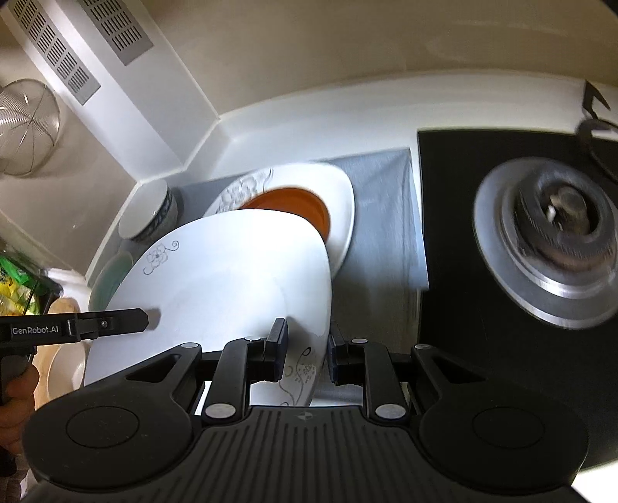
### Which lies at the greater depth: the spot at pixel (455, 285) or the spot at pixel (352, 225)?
the spot at pixel (352, 225)

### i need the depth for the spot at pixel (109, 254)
447mm

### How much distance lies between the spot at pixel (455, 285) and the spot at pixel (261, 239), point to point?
172mm

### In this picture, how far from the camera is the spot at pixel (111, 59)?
281mm

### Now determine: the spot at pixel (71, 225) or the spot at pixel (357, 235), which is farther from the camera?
the spot at pixel (71, 225)

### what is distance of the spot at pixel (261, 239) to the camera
194mm

